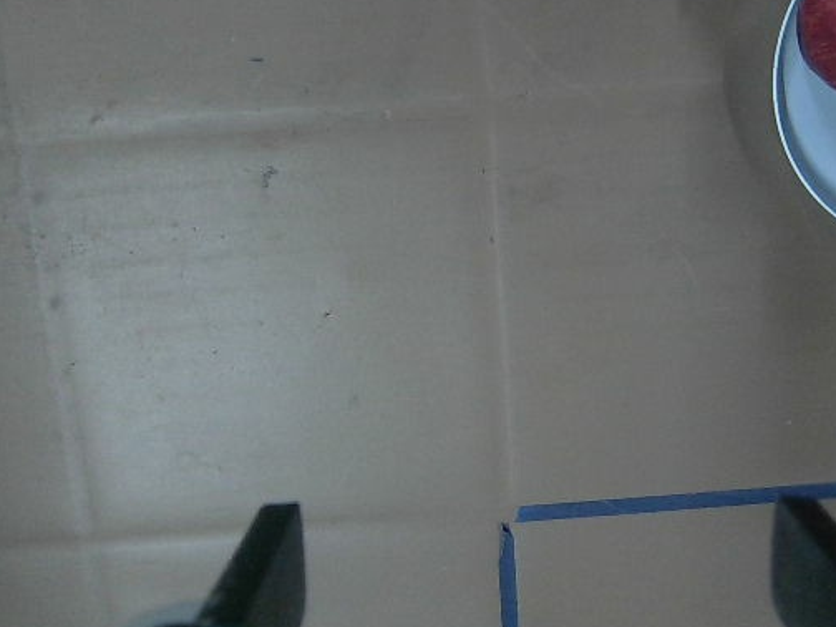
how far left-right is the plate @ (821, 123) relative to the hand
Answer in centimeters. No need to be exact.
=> right: 17 centimeters
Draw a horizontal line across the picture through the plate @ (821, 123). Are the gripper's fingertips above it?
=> no
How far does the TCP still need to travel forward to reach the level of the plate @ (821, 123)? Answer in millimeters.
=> 259 millimeters
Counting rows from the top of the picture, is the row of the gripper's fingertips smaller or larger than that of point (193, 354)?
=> larger
